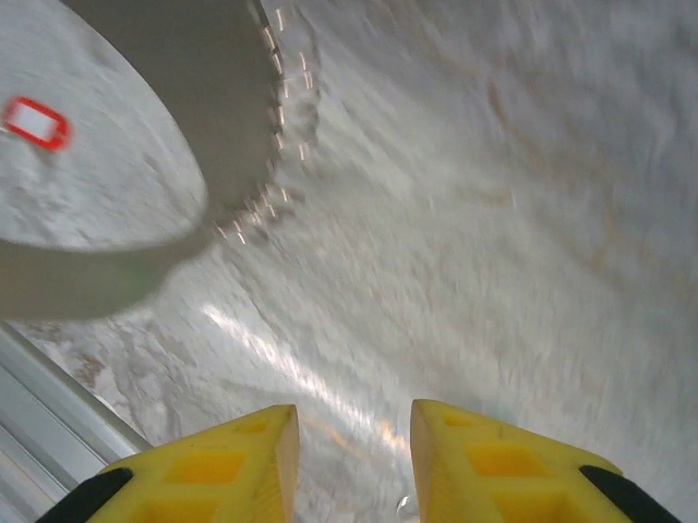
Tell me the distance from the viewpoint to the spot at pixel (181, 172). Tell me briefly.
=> 9.0 in from the camera.
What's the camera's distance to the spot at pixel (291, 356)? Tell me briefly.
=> 8.2 in from the camera.
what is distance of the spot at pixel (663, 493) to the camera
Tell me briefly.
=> It's about 6.5 in away.
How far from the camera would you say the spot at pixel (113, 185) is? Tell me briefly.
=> 9.5 in.
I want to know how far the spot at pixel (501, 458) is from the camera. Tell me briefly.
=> I'd say 2.8 in.
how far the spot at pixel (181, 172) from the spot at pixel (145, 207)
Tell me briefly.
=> About 1.1 in apart.
